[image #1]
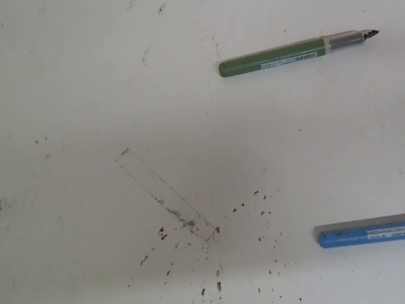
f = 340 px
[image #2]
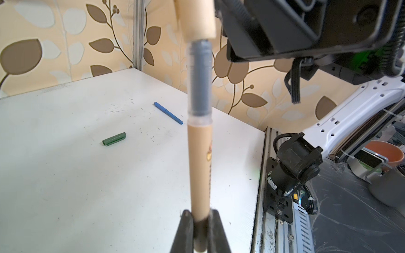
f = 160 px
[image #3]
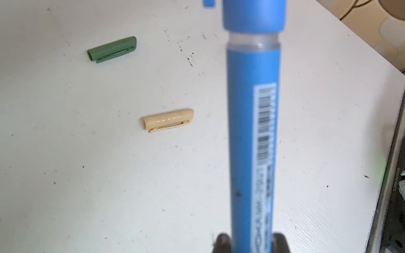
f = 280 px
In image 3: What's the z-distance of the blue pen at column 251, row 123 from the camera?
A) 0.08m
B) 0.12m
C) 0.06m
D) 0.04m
C
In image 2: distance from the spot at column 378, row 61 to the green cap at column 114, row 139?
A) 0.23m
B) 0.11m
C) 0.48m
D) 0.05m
C
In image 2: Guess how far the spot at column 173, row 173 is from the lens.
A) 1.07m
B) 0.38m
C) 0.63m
B
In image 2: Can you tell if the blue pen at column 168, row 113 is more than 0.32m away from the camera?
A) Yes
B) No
A
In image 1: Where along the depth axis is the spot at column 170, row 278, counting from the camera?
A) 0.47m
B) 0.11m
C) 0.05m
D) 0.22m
D
